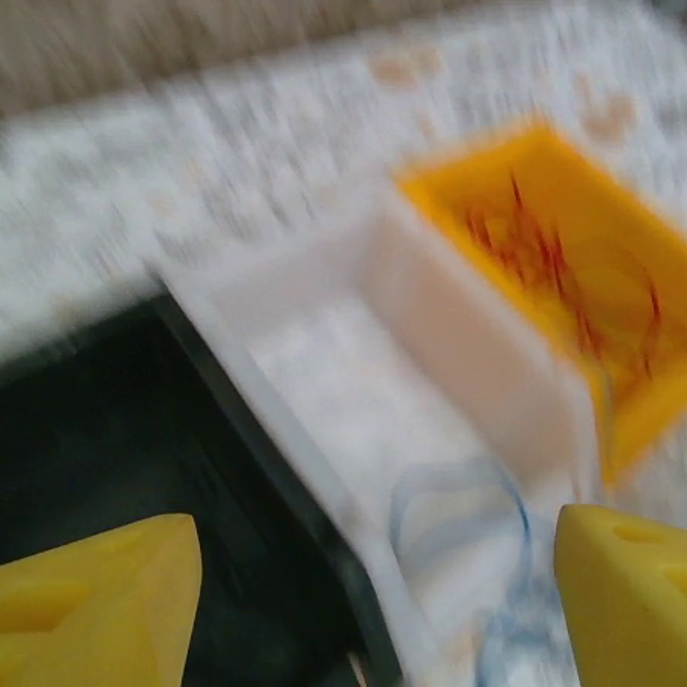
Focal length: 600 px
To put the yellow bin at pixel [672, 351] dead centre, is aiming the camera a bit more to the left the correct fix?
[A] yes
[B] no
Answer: [B]
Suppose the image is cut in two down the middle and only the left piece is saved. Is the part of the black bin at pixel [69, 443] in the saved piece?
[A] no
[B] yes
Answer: [B]
